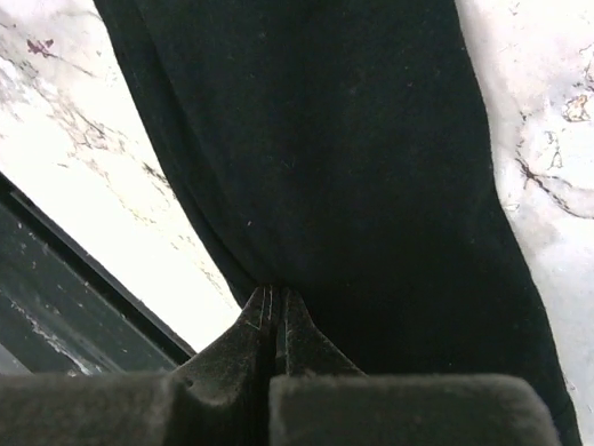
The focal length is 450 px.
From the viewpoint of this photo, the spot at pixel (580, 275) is 10.6 centimeters away.
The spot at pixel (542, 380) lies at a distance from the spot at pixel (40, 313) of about 24.9 centimeters.
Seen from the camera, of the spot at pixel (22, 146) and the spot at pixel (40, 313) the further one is the spot at pixel (40, 313).
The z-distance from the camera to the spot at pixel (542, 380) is 11.8 centimeters.
